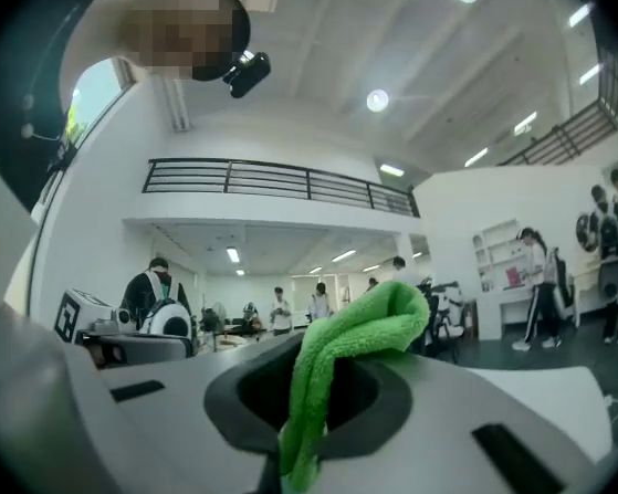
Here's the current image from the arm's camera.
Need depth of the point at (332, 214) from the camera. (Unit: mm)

2755 mm

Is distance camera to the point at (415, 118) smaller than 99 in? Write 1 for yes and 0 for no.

0

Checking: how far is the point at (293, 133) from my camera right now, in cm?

336.3 cm

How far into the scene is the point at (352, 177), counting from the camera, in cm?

339.4 cm

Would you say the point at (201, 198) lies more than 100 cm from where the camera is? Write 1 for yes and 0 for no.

1

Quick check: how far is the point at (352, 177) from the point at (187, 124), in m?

3.638 m

